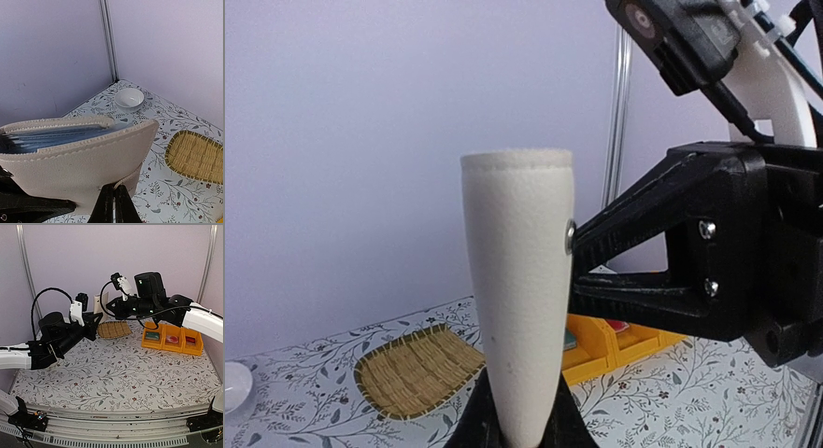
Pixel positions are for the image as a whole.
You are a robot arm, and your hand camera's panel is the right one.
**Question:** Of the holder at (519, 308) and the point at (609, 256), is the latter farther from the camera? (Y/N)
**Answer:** Y

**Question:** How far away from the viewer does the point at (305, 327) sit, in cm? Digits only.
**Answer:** 49.8

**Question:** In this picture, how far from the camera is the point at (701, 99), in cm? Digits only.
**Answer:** 61.0

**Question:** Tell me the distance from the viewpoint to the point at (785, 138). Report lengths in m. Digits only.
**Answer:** 0.082

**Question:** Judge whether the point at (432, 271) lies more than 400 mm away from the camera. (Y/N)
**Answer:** Y

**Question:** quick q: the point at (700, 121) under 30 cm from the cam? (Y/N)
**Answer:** N

